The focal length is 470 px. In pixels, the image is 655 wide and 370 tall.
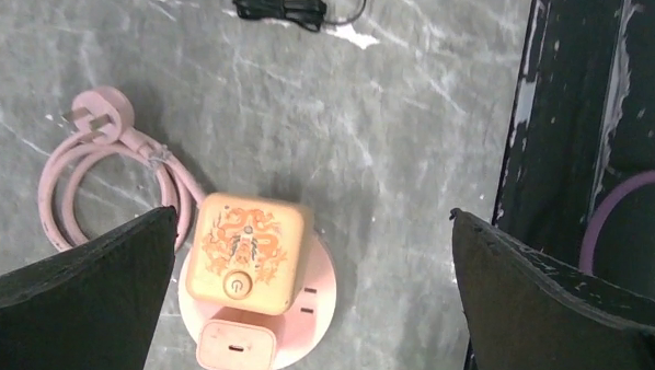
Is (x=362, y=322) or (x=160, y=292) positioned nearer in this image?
(x=160, y=292)

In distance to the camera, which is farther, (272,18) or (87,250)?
(272,18)

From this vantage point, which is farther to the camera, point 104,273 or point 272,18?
point 272,18

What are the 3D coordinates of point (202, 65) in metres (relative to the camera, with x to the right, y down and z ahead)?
(-0.090, -0.086, 0.335)

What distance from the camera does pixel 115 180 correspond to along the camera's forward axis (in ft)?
1.099

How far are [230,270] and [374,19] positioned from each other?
0.203 meters

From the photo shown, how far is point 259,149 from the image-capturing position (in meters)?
0.333

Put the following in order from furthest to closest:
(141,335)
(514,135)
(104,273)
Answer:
(514,135) → (141,335) → (104,273)

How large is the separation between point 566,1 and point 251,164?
0.255m

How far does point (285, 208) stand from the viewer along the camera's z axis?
0.244 meters

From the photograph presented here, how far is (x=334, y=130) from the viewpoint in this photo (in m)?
0.333

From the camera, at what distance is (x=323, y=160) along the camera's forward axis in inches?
13.09

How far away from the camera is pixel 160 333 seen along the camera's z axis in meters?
0.332

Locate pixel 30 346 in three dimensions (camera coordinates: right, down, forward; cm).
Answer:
(-4.8, 2.6, 7.8)

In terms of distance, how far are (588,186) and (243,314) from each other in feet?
0.807

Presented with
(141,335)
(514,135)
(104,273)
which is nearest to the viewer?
(104,273)

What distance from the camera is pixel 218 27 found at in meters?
0.335

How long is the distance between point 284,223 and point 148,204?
5.44 inches

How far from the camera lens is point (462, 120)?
33.1 cm

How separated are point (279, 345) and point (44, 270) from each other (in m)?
0.205

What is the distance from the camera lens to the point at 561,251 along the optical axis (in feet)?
1.070

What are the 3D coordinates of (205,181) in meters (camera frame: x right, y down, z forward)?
(-0.086, -0.003, 0.334)

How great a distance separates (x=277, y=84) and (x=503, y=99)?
16.1 centimetres
